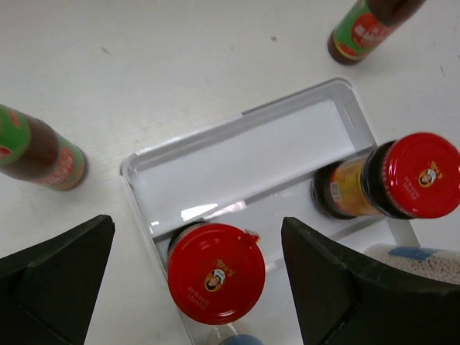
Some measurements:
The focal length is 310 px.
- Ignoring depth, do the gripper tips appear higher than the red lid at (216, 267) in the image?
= Yep
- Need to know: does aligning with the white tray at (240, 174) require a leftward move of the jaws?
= Nope
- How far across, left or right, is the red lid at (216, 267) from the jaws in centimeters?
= 1.2 right
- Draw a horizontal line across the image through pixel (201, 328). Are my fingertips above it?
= Yep
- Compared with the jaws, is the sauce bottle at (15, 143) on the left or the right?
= left
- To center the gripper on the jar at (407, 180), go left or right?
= right
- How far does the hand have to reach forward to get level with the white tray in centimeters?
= 15.2
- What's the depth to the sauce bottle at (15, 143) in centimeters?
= 20.2
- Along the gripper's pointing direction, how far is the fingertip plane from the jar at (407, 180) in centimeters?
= 6.4
